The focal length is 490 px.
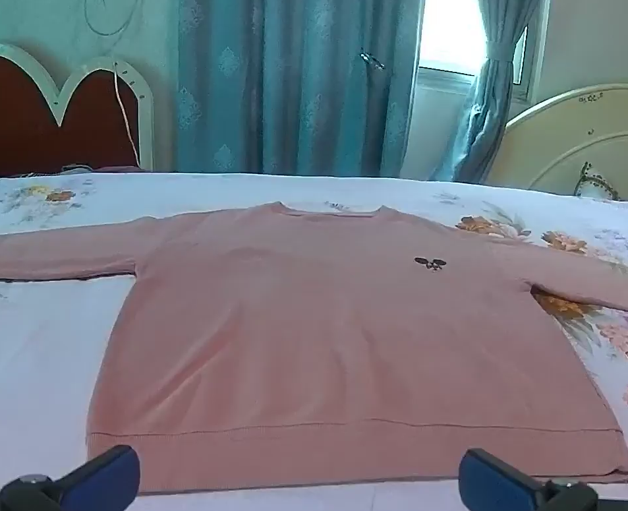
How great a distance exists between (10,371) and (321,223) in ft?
1.650

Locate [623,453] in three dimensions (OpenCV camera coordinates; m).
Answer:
(0.287, 0.168, 0.356)

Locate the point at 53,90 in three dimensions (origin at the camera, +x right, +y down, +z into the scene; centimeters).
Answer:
(-101.9, -70.3, 169.2)

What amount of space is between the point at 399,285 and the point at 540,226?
0.436 meters

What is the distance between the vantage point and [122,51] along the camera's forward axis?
169.5 cm

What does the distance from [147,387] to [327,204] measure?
20.76 inches

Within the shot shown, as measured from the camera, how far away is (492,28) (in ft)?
5.189

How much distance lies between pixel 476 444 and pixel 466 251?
39.7 centimetres

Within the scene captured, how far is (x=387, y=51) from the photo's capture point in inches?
63.77

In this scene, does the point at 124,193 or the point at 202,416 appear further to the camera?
the point at 124,193

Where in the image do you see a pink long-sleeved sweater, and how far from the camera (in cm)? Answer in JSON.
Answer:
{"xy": [346, 341], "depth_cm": 48.7}

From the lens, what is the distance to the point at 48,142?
1.761 m

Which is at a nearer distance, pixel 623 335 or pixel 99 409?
pixel 99 409

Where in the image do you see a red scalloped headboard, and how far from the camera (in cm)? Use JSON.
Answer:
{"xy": [36, 111], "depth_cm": 171.0}

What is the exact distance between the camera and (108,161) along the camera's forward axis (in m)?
1.810

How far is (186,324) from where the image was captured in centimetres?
49.8

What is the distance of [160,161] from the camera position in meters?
1.856

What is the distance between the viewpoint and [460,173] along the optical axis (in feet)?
5.864

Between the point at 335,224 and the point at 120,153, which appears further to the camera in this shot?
the point at 120,153
